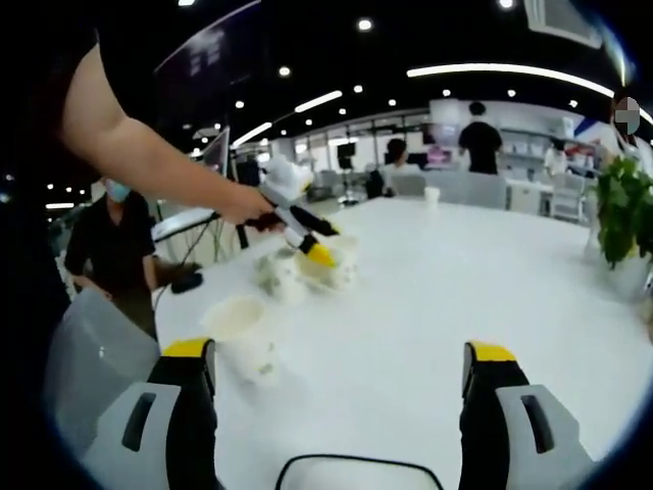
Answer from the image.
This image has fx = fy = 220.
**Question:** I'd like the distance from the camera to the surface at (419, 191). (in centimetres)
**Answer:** About 208.1 cm

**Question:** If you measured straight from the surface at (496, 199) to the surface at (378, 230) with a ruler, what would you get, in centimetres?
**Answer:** About 68.2 cm

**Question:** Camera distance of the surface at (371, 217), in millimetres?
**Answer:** About 858 mm

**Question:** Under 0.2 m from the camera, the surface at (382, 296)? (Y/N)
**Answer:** N

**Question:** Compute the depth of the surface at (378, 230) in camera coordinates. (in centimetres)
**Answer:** About 69.9 cm

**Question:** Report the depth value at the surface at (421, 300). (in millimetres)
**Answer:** About 334 mm

